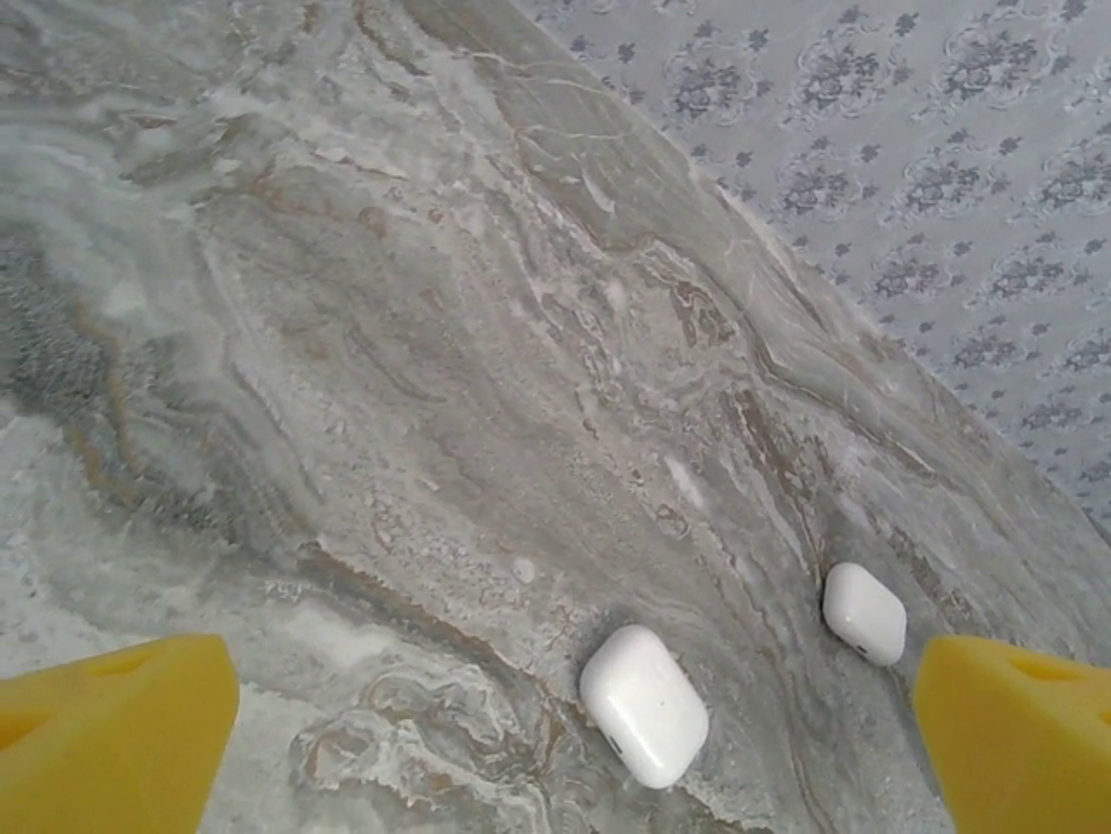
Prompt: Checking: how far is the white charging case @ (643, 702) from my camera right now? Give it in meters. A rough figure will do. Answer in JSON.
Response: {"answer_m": 0.27}

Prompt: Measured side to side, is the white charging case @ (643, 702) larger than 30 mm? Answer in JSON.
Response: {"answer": true}

